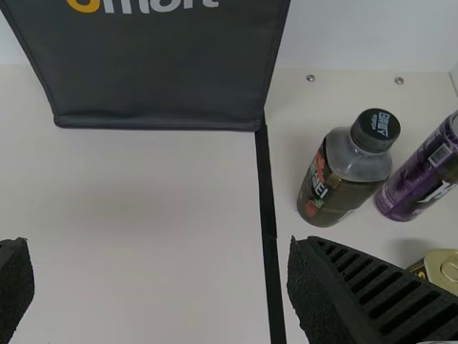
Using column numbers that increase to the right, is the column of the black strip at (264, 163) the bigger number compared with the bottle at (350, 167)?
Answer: No
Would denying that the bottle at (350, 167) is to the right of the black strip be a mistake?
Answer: Yes
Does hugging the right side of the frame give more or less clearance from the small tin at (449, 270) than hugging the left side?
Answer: Less
